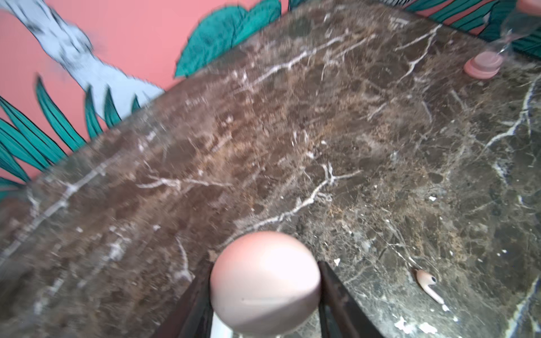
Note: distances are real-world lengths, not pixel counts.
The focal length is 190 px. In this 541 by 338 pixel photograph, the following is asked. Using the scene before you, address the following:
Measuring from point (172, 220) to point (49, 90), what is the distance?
0.324 meters

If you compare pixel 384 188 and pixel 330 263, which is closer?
pixel 330 263

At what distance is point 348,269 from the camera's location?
9.04 inches

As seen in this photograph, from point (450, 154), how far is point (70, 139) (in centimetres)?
69.3

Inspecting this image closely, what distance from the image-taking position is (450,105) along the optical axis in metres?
0.304

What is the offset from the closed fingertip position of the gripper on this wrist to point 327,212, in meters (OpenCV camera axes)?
(0.087, 0.013, 0.168)

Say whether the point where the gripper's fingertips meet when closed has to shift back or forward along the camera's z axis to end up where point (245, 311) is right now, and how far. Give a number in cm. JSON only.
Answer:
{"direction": "back", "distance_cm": 2.1}

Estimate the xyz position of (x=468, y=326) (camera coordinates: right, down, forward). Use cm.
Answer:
(20.7, 15.6, 19.3)

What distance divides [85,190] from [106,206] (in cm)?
6.3

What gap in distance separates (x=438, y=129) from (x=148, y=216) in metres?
0.467

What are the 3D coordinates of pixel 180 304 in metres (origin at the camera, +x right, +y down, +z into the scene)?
(-0.031, 0.048, 0.069)

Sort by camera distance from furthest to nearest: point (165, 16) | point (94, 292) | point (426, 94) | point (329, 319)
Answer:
point (165, 16) > point (426, 94) > point (94, 292) > point (329, 319)

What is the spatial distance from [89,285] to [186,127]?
10.54 inches

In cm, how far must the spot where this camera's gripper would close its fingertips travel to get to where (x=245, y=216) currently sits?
18.7

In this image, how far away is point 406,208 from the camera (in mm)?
249

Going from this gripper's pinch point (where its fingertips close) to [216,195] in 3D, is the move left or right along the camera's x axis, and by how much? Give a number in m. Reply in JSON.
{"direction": "left", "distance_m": 0.075}

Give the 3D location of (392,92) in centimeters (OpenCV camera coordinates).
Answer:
(22.4, -11.6, 33.3)

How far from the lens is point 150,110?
16.10 inches

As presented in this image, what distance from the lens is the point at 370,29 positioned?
0.415m

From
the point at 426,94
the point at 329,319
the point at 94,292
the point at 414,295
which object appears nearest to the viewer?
the point at 329,319

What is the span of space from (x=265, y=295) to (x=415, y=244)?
247 mm

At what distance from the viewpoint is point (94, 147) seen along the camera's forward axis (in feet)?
1.265

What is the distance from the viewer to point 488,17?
389mm

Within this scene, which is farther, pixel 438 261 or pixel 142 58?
pixel 142 58

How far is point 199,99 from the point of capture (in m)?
0.401

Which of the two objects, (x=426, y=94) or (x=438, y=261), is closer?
(x=438, y=261)

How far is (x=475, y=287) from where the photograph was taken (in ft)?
0.672
